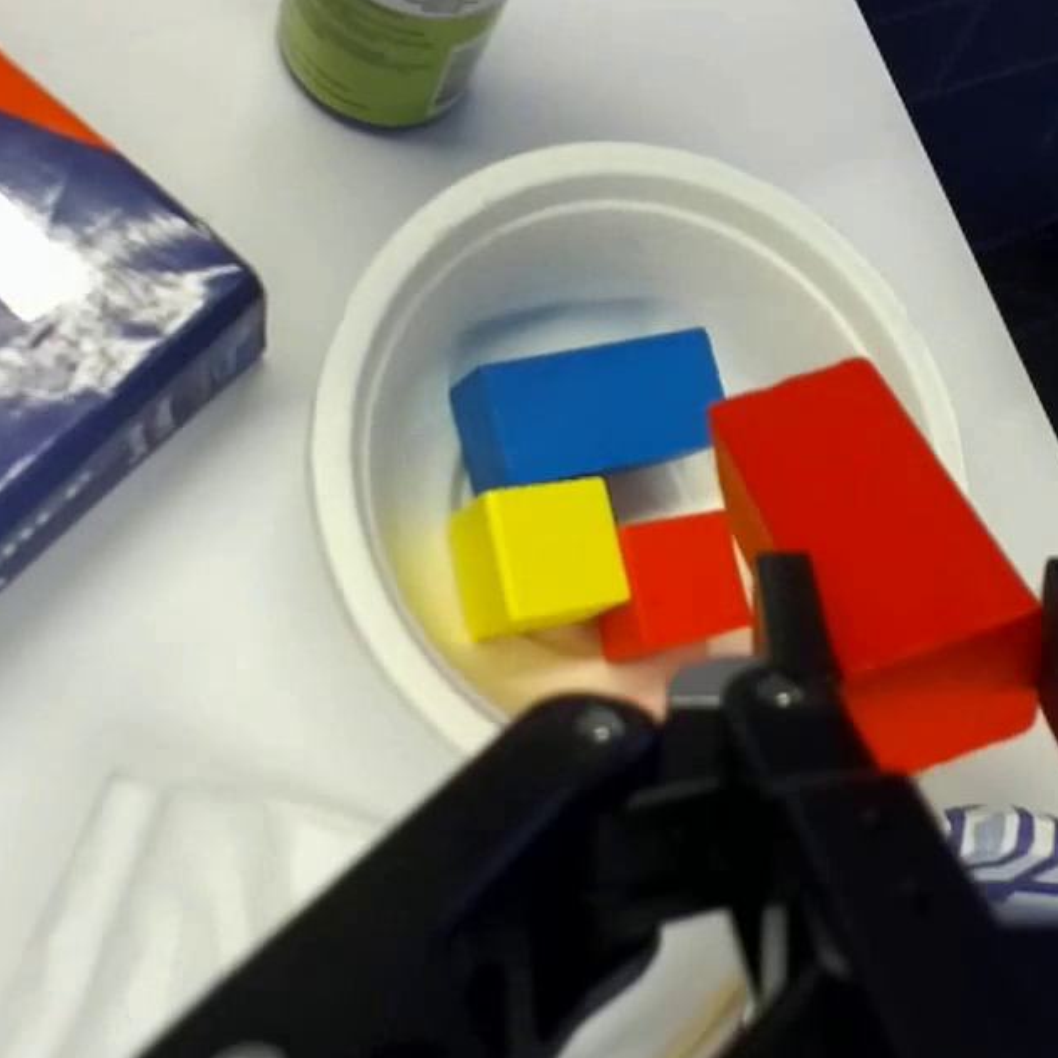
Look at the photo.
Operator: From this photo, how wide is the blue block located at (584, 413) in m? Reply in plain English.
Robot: The span of the blue block located at (584, 413) from edge to edge is 0.030 m.
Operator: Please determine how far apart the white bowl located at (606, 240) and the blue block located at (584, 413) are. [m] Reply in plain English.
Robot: The real-world distance between the white bowl located at (606, 240) and the blue block located at (584, 413) is approximately 0.042 m.
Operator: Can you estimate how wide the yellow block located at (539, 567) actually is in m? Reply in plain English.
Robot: From the image, the width of the yellow block located at (539, 567) is estimated at 0.038 m.
